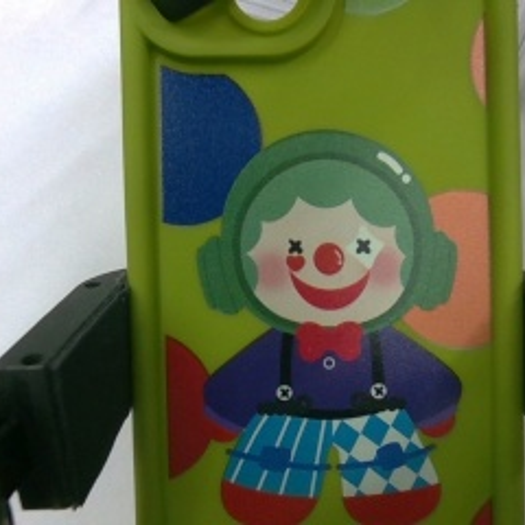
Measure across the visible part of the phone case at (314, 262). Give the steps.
Physical size ≈ 7.1 cm
Edges: (130, 262), (519, 262)
Apparent size = 519 - 130 = 389 px
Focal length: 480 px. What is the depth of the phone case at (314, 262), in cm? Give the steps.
Distance = focal length * physical size / apparent size = 480 * 7.1 / 389 = 8.8 cm
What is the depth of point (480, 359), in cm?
8.7
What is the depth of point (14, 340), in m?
0.177
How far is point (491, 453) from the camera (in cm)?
8.6
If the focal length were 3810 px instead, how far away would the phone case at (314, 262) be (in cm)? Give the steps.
Distance = focal length * physical size / apparent size = 3810 * 7.1 / 389 = 69.5 cm
